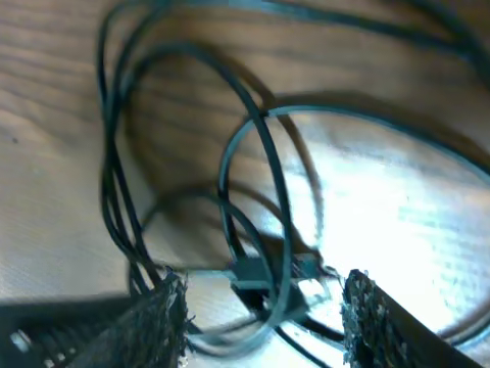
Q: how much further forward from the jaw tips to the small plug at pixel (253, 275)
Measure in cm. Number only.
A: 6.4
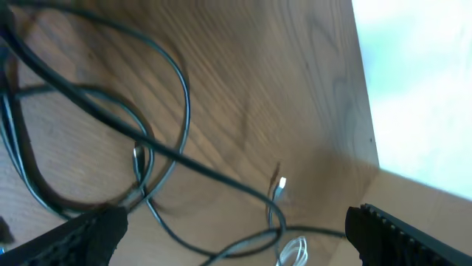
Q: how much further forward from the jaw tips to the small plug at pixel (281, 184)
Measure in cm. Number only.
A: 25.7
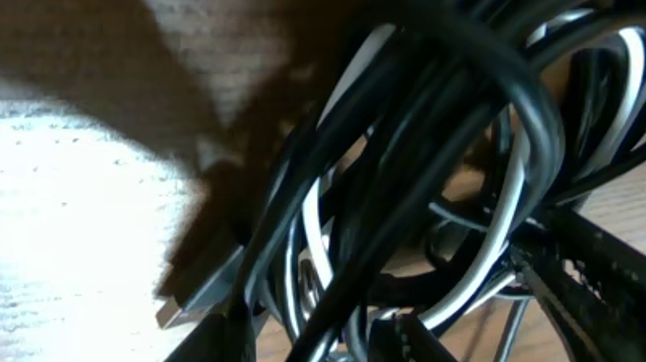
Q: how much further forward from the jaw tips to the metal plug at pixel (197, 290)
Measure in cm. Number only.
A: 2.8
